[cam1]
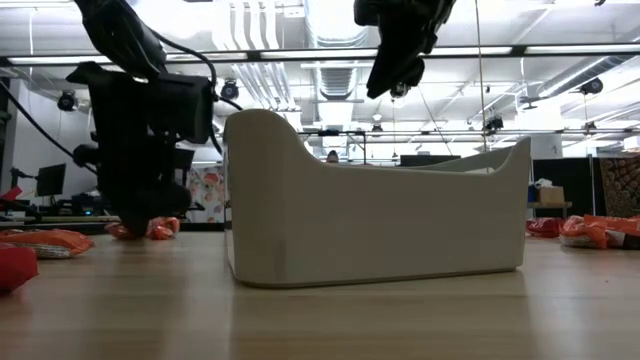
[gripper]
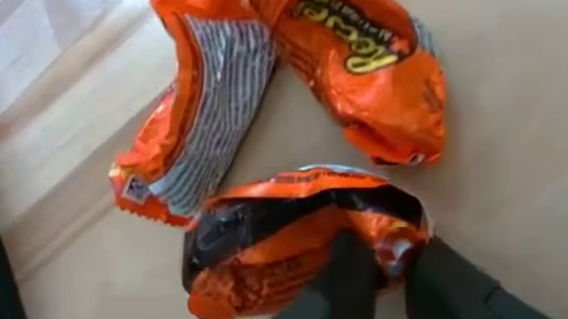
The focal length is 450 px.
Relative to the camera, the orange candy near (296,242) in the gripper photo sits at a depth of 4.1 in.
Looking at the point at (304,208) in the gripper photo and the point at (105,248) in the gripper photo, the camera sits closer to the point at (304,208) in the gripper photo.
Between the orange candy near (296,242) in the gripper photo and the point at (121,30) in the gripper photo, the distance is 4.5 in.
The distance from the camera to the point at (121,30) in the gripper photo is 6.8 in.
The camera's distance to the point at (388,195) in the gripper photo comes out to 4.0 in.
